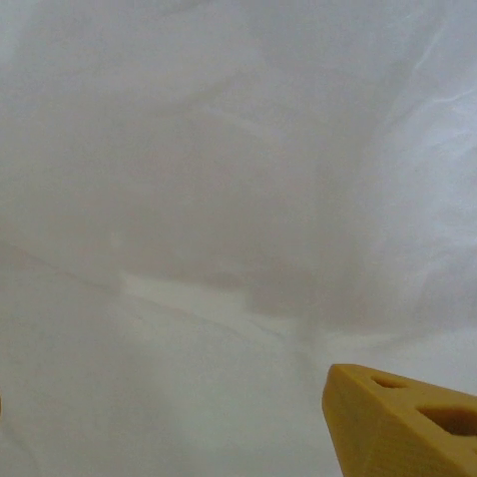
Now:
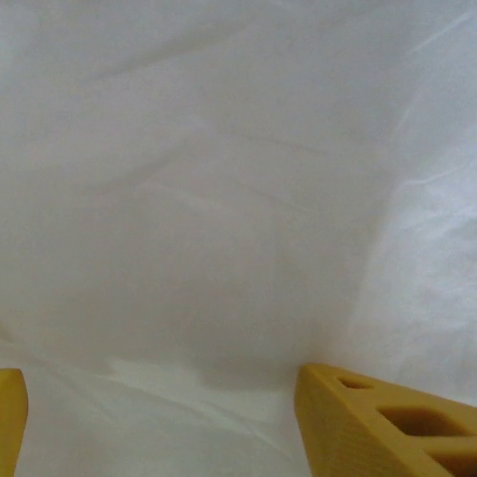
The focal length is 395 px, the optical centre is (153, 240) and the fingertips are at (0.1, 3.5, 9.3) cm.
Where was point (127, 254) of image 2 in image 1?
[184, 175]
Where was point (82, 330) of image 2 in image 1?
[140, 250]
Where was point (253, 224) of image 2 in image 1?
[297, 146]
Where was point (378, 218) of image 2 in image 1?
[407, 138]
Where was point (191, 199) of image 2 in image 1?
[243, 124]
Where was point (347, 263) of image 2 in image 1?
[380, 180]
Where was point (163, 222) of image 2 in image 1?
[217, 145]
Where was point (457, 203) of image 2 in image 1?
[476, 125]
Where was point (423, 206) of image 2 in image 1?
[449, 124]
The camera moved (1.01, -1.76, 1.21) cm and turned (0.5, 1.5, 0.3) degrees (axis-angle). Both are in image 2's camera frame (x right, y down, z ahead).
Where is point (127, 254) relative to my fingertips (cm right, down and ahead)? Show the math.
In image 1: (184, 175)
Lens distortion: small
Corrected for the turn = (184, 175) rotated by (-0.5, -1.5, -0.3) degrees = (173, 179)
Shift in y = 179 − 254 = -75 px
Pixels from centre = 179 − 240 = -61 px
Depth = (focal length × move down − pixels from centre × move ahead) / shift = (395 × (-1.76) − (-61) × 1.21) / (-75) = (-695.2 − (-73.81)) / (-75) = -621.39 / (-75) = 8.3 cm
Right of the camera = (x − centre x) × depth / focal length = (127 − 153) × 8.3 / 395 = -0.5 cm
Down from the camera = (y − centre y) × depth / focal length = (254 − 240) × 8.3 / 395 = 0.3 cm
Offset = (right, down, depth) − fingertips = (-0.5, 0.3, 8.3) − (0.1, 3.5, 9.3) = (-0.6, -3.2, -1.0) cm
Would the fingertips close on that exact spot? no
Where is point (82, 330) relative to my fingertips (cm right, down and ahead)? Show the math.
In image 1: (140, 250)
Lens distortion: small
Corrected for the turn = (140, 250) rotated by (-0.5, -1.5, -0.3) degrees = (130, 254)
Shift in y = 254 − 330 = -76 px
Pixels from centre = 254 − 240 = 14 px
Depth = (focal length × move down − pixels from centre × move ahead) / shift = (395 × (-1.76) − 14 × 1.21) / (-76) = (-695.2 − 16.94) / (-76) = -712.14 / (-76) = 9.4 cm
Right of the camera = (x − centre x) × depth / focal length = (82 − 153) × 9.4 / 395 = -1.7 cm
Down from the camera = (y − centre y) × depth / focal length = (330 − 240) × 9.4 / 395 = 2.1 cm
Offset = (right, down, depth) − fingertips = (-1.7, 2.1, 9.4) − (0.1, 3.5, 9.3) = (-1.8, -1.4, 0.1) cm
Would the fingertips close on that exact spot? maybe
